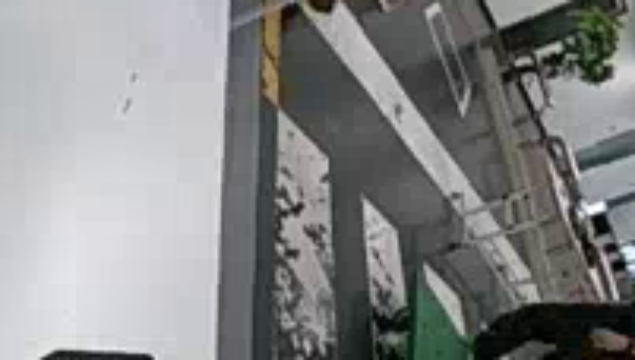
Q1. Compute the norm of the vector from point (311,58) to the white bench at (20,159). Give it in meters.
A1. 2.81

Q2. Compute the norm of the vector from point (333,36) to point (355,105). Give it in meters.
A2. 0.40

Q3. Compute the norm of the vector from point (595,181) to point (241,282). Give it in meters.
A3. 7.81

